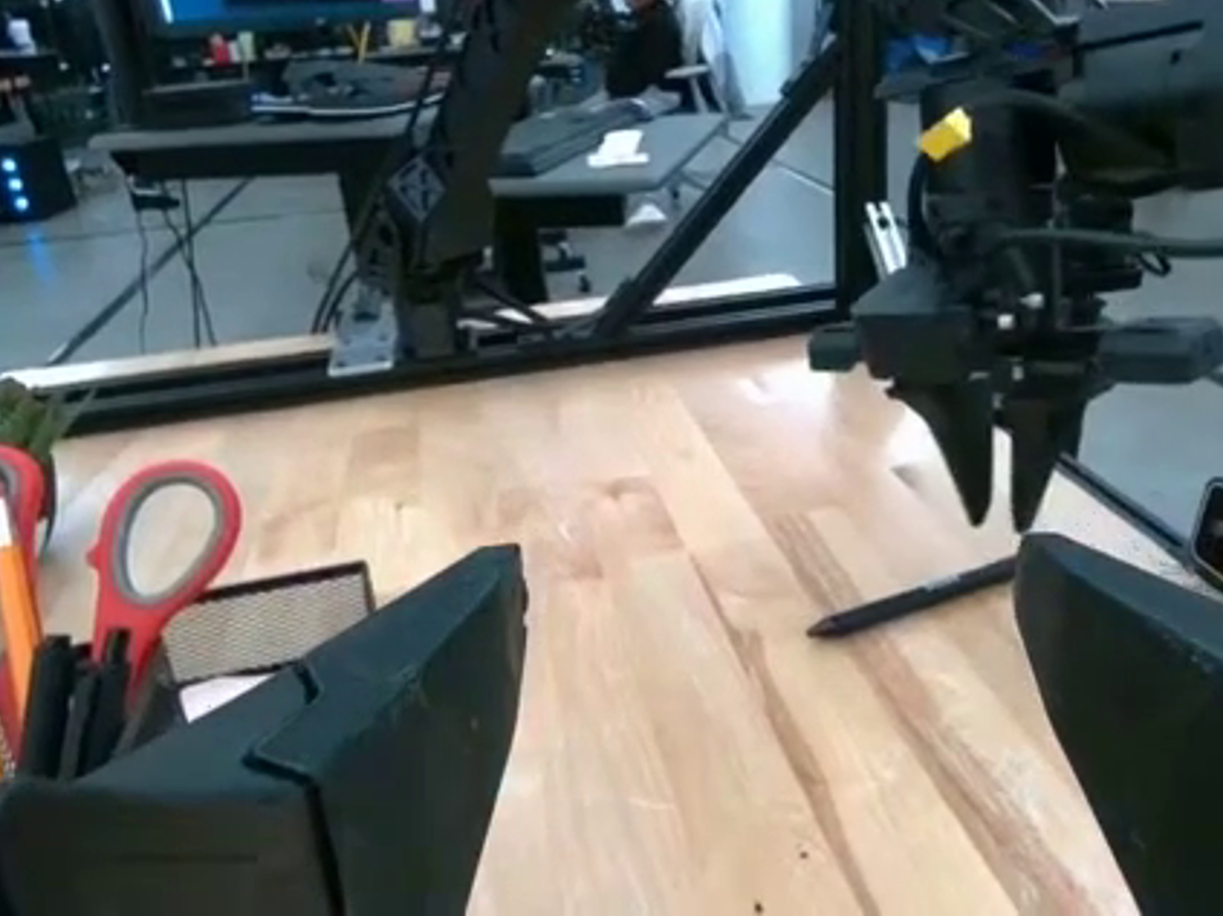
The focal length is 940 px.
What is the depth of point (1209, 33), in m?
0.326
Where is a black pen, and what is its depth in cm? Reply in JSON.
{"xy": [935, 593], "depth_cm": 44.5}
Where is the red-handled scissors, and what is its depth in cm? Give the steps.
Position in the image: (131, 611)
Endpoints: (101, 521), (199, 593)
Apparent size = √((199 - 101)² + (593 - 521)²) = 122 px
Actual size ≈ 3.6 cm
Depth = focal length × actual size / apparent size = 940 × 3.6 / 122 = 27.7 cm
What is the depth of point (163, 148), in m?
1.207
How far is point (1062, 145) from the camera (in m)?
0.367
